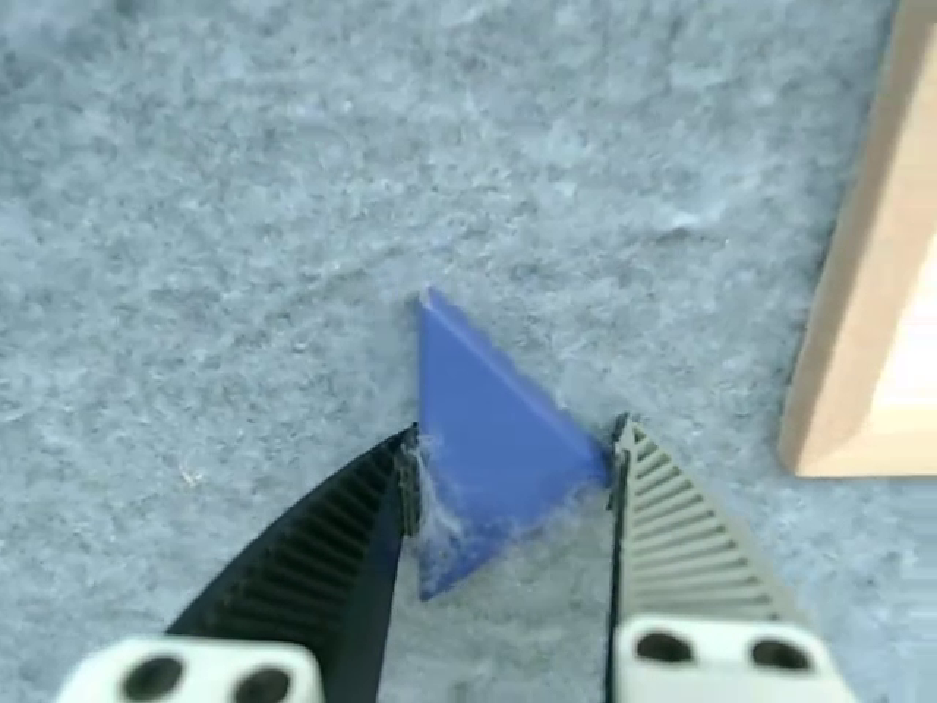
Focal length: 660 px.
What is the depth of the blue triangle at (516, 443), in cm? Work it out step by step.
Physical size: about 3.2 cm
Edges: (417, 443), (599, 443)
Size in the image = 599 - 417 = 182 px
Depth = focal length * physical size / size in the image = 660 * 3.2 / 182 = 11.6 cm
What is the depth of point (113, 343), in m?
0.111
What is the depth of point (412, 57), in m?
0.090
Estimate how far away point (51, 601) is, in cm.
14.1
